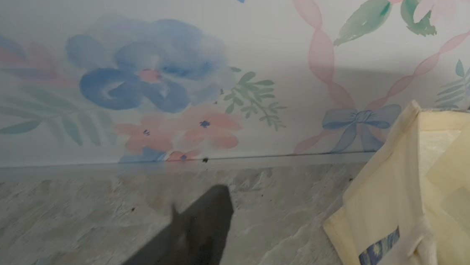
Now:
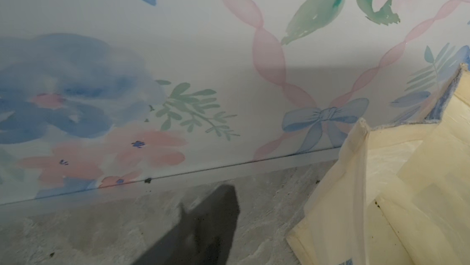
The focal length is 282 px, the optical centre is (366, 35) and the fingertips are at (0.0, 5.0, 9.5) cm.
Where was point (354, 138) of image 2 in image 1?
[405, 117]
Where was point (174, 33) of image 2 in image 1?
[252, 27]
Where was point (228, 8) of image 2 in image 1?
[297, 9]
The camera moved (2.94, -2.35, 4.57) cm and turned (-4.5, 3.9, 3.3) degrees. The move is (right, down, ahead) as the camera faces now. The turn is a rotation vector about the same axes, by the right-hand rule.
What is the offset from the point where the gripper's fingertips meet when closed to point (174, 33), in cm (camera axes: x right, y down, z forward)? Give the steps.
Match in image 1: (252, 27)
Lens distortion: small
Without the rotation = (252, 27) rotated by (4.5, -3.9, -3.3) degrees = (227, 12)
Parallax in x = 227 - 174 = 53 px
Pixels from centre = 227 - 366 = -139 px
Depth = (focal length · move right - pixels from centre · move ahead) / parallax = (282 · 2.94 - (-139) · 4.57) / 53 = (829.08 - (-635.23)) / 53 = 1464.31 / 53 = 27.6 cm
Right of the camera = (x - centre x) · depth / focal length = (174 - 366) · 27.6 / 282 = -18.8 cm
Down from the camera = (y - centre y) · depth / focal length = (33 - 35) · 27.6 / 282 = -0.2 cm
From the fingertips = (right, down, depth) - fingertips = (-18.8, -0.2, 27.6) - (0.0, 5.0, 9.5) = (-18.8, -5.2, 18.1) cm
Between the fingers? no
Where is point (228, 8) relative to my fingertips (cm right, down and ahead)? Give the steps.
Match in image 1: (297, 9)
Lens distortion: small
Without the rotation = (297, 9) rotated by (4.5, -3.9, -3.3) degrees = (273, -10)
Parallax in x = 273 - 228 = 45 px
Pixels from centre = 273 - 366 = -93 px
Depth = (focal length · move right - pixels from centre · move ahead) / parallax = (282 · 2.94 - (-93) · 4.57) / 45 = (829.08 - (-425.01)) / 45 = 1254.09 / 45 = 27.9 cm
Right of the camera ≈ -13.6 cm
Down from the camera ≈ -2.5 cm
From the fingertips = (right, down, depth) - fingertips = (-13.6, -2.5, 27.9) - (0.0, 5.0, 9.5) = (-13.6, -7.5, 18.4) cm
Between the fingers? no
